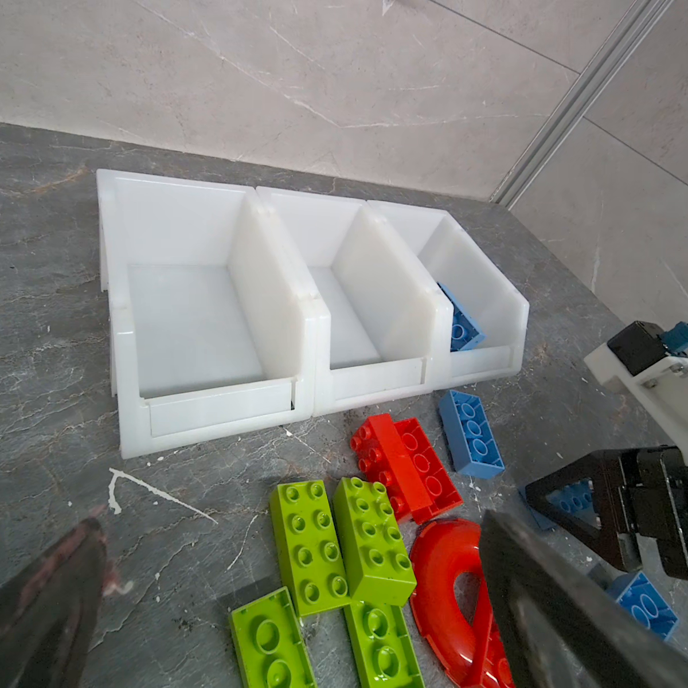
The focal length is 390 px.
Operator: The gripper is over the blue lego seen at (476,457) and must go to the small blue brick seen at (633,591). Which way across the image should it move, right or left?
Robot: Right.
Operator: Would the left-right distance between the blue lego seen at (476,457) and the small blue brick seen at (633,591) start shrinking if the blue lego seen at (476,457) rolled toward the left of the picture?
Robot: No.
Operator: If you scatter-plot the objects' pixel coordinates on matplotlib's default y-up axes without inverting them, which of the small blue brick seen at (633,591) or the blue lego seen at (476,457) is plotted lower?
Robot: The blue lego.
